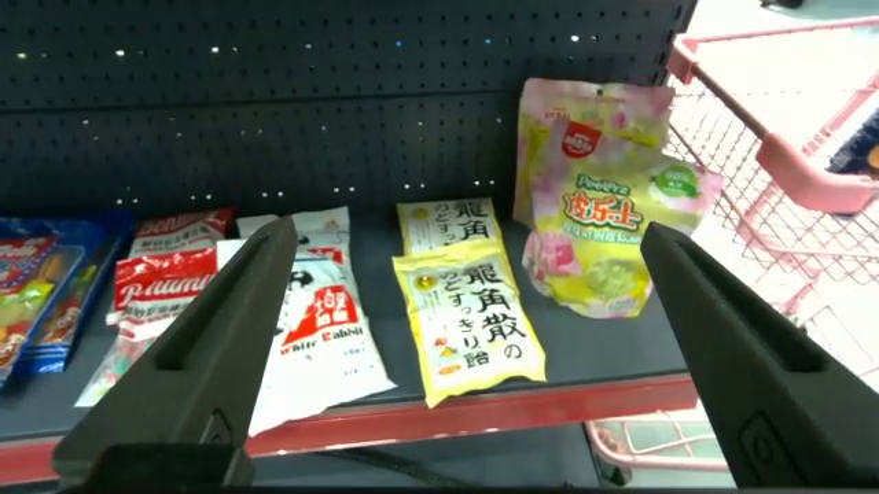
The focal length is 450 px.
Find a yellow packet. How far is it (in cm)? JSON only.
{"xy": [477, 345], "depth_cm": 45.7}
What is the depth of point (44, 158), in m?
0.526
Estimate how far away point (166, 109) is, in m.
0.501
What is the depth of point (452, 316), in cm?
47.8
